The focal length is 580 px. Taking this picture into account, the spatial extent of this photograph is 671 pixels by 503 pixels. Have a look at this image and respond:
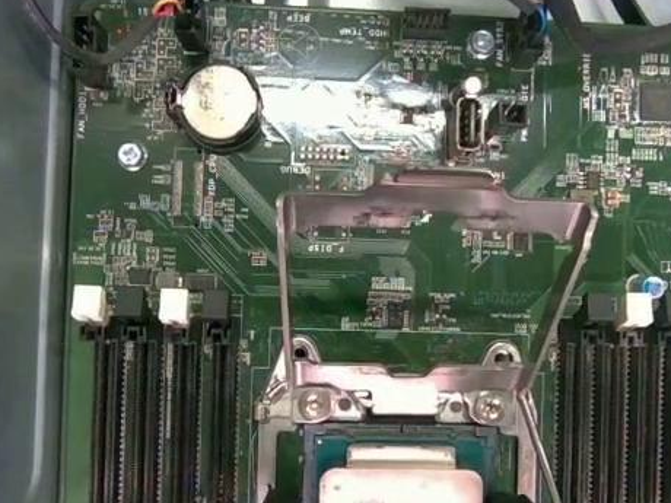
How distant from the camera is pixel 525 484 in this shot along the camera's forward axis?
15.3 centimetres

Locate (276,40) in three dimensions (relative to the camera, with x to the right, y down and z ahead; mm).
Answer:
(-16, -58, 165)

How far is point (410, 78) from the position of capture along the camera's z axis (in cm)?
16.4

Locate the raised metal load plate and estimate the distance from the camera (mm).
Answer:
(431, 212), 161 mm

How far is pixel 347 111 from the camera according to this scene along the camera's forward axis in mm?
163

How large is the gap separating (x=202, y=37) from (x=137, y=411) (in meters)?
0.101

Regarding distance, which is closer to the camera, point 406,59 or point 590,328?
point 590,328

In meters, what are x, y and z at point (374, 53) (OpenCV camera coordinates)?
(0.011, -0.055, 0.165)

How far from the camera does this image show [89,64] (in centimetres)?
15.0

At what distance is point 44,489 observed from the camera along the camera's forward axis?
0.148 m

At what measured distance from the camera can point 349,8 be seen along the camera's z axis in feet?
0.592

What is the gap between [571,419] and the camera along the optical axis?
0.154 metres

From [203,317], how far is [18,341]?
0.044m

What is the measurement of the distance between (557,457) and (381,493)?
0.166 feet

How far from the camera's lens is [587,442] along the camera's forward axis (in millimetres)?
153

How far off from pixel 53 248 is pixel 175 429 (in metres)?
0.057

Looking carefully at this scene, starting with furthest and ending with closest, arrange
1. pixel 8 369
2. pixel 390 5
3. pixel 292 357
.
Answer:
pixel 390 5 > pixel 292 357 > pixel 8 369

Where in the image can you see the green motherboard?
[378, 270]

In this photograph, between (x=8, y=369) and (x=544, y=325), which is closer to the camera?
(x=8, y=369)
